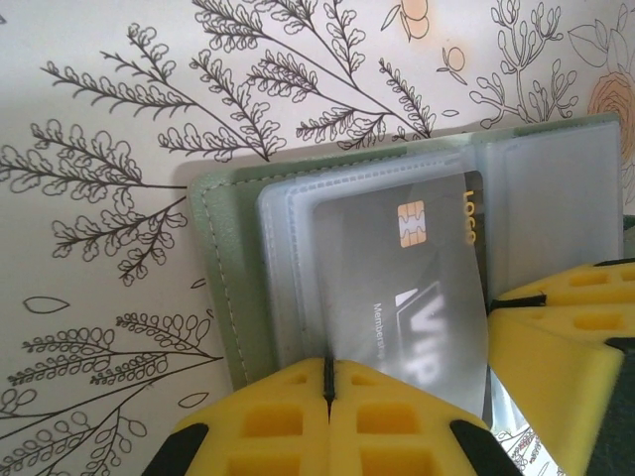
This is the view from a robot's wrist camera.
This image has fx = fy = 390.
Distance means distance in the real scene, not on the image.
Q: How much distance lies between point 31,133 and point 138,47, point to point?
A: 2.6 centimetres
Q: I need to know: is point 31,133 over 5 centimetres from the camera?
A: yep
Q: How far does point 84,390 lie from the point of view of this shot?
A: 7.8 centimetres
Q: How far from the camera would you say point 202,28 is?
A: 8.2 centimetres
